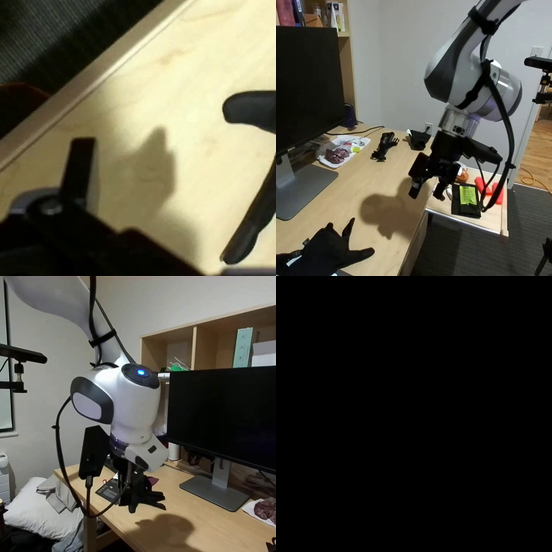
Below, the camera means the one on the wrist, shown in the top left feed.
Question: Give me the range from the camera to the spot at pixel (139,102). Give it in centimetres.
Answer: About 32.5 cm from the camera.

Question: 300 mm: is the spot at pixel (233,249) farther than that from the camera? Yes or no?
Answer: yes

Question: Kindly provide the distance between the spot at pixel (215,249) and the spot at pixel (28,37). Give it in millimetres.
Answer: It's about 801 mm.

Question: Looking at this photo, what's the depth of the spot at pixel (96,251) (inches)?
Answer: 3.7 in, roughly.

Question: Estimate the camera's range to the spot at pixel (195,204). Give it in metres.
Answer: I'd say 0.378 m.

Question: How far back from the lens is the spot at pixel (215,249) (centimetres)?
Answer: The camera is 40.4 cm from the spot at pixel (215,249).

